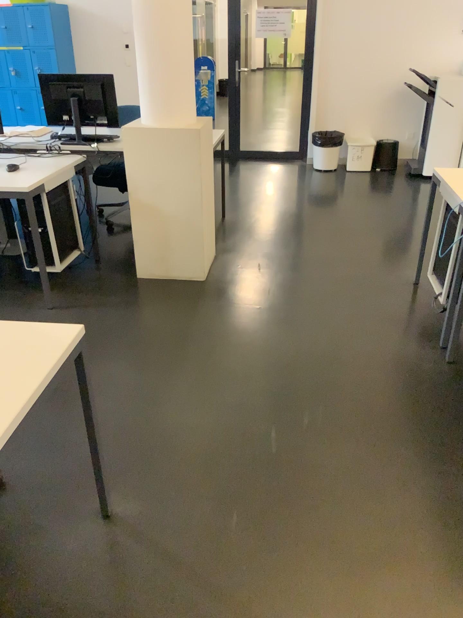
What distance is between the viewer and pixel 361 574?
154 cm

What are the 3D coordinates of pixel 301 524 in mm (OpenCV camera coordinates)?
(234, 730, 1699)

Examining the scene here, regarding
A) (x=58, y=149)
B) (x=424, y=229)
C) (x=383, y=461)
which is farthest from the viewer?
(x=58, y=149)

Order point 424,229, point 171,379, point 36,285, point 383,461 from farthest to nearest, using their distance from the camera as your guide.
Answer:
point 36,285, point 424,229, point 171,379, point 383,461

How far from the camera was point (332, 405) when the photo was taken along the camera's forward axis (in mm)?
2248

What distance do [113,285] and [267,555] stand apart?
7.17 feet

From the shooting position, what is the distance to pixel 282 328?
2.85 metres

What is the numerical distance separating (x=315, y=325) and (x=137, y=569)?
165 centimetres

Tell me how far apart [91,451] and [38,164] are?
7.43ft

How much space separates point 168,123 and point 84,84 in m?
1.07

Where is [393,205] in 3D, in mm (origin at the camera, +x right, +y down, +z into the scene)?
(1568, -935, 4969)

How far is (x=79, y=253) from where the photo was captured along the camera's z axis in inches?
138

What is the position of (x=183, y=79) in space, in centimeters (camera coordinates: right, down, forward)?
(-27, -128, 296)

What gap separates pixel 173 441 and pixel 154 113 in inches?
74.7

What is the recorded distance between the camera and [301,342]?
2.71 m

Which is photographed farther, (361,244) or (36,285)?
(361,244)

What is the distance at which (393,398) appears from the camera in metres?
2.28

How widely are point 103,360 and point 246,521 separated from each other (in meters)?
1.19

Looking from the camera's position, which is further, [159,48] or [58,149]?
[58,149]

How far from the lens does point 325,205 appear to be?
4.96 metres

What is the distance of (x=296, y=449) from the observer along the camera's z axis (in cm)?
201

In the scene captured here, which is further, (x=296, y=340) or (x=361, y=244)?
(x=361, y=244)

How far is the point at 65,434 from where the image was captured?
2.10 m
